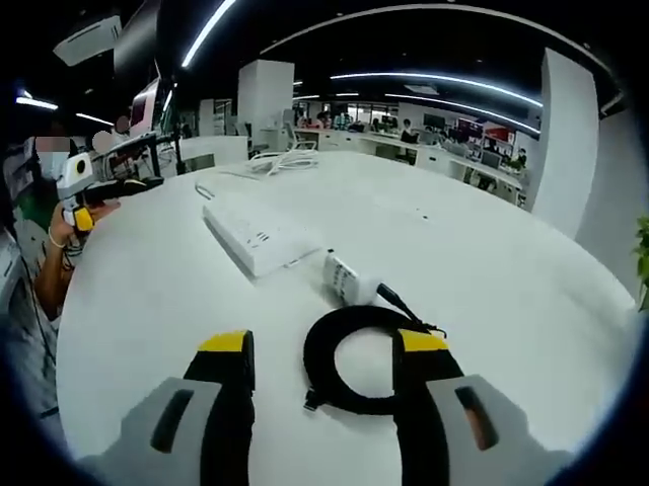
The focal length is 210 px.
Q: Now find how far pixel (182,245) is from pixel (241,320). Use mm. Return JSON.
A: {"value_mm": 168}
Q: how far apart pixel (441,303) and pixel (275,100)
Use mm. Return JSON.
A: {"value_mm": 5015}
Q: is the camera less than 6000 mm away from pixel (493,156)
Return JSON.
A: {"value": true}
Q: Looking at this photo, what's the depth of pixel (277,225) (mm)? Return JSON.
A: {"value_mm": 250}
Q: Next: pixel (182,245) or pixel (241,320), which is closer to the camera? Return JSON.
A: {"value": "pixel (241,320)"}
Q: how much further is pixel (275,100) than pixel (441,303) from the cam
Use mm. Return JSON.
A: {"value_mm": 3706}
